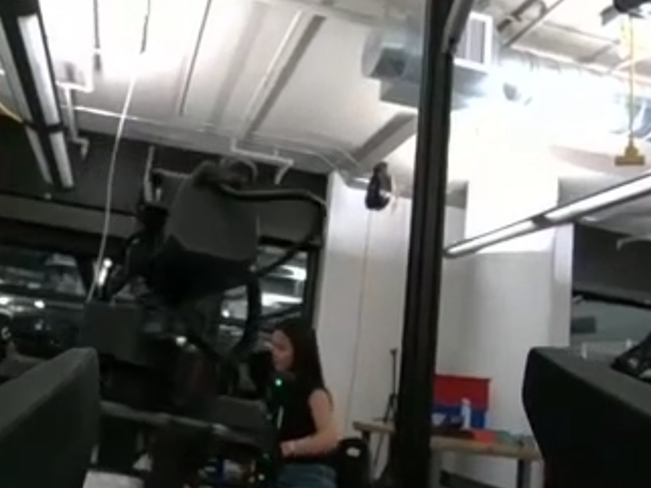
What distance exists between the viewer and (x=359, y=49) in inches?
139.05

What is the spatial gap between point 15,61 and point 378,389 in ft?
10.553

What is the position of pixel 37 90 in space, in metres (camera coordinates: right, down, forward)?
(-1.432, -0.767, 3.136)

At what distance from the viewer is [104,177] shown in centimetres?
489.0

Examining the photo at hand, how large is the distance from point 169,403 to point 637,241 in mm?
5637

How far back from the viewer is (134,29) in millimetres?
3442

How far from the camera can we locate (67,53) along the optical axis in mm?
3734

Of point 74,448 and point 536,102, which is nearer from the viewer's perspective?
point 74,448

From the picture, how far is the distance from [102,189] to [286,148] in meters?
1.434

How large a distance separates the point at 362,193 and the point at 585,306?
1906 millimetres

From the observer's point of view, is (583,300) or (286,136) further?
(583,300)

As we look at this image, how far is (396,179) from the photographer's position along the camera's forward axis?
4.845 m

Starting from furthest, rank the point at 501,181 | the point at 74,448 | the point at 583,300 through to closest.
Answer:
the point at 583,300
the point at 501,181
the point at 74,448

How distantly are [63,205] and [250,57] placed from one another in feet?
6.509

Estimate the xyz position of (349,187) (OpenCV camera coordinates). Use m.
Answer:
(0.168, -0.433, 5.120)

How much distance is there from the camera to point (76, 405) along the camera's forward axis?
0.091 meters

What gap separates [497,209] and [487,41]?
1590mm

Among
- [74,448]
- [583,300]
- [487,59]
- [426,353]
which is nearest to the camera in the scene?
[74,448]

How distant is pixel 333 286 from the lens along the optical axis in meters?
4.882

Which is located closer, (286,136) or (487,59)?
(487,59)

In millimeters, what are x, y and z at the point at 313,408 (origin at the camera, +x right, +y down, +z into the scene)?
(-61, 721, 2874)

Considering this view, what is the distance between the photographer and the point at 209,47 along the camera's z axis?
3611 millimetres

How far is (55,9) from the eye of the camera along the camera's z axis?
10.767 ft
